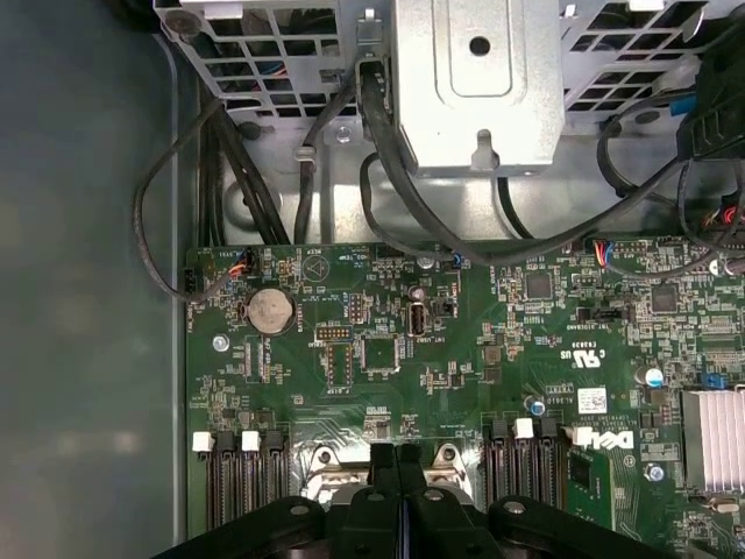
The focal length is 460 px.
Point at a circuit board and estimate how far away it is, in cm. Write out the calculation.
Location: (537, 375)
Edge pixels: (187, 400), (680, 400)
Size in the image = 680 - 187 = 493 px
Physical size ≈ 22.4 cm
Depth = focal length · physical size / size in the image = 460 · 22.4 / 493 = 20.9 cm
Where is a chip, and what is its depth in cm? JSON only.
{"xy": [537, 282], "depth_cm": 21.2}
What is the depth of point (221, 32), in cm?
15.2
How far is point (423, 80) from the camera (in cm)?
13.3
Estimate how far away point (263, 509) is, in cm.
10.4
